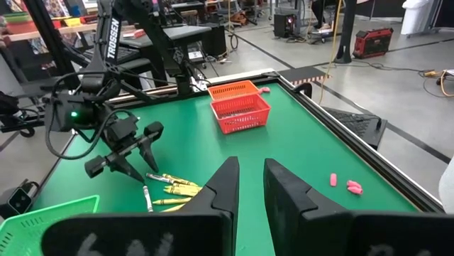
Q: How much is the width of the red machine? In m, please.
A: 0.510 m
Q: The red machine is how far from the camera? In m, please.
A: 3.283 m
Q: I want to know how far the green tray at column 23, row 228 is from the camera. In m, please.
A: 0.404 m
